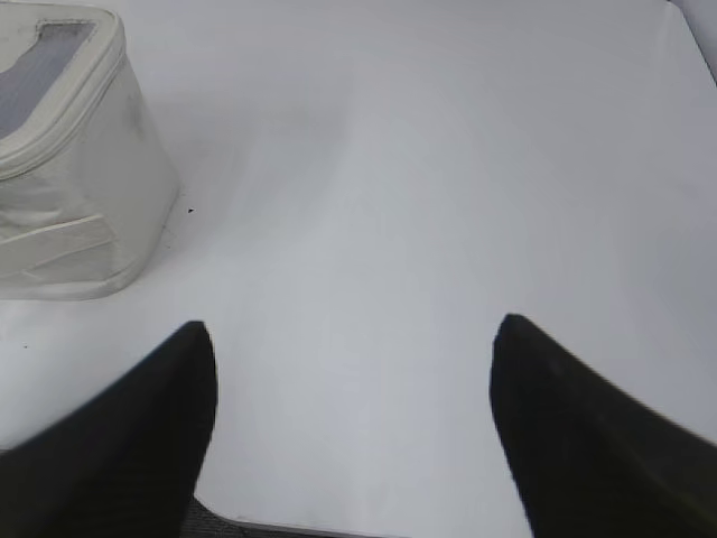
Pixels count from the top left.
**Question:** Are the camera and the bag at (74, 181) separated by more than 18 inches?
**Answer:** no

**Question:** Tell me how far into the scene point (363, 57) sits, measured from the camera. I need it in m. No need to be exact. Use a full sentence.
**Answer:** Seen from the camera, point (363, 57) lies at a depth of 0.57 meters.

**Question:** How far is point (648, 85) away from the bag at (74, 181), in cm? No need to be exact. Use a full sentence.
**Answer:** The distance separating point (648, 85) and the bag at (74, 181) is roughly 50 centimeters.

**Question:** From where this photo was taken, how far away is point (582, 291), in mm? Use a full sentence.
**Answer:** Point (582, 291) appears at a camera distance of 399 millimeters.

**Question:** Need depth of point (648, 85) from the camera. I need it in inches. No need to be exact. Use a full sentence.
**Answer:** The camera is separated from point (648, 85) by 21 inches.

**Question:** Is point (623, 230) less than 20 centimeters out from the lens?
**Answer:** no

